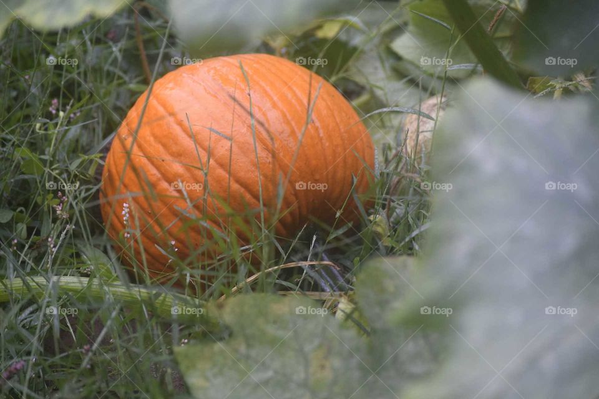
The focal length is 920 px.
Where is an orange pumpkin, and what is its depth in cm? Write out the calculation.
Pixel: (231, 161)
Edges: (102, 206), (359, 118)
Apparent size = √((359 - 102)² + (206 - 118)²) = 272 px
True size ≈ 29.0 cm
Distance = focal length × true size / apparent size = 920 × 29.0 / 272 = 98.1 cm
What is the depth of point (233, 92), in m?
0.988
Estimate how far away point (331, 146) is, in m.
1.003
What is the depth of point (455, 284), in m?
0.576
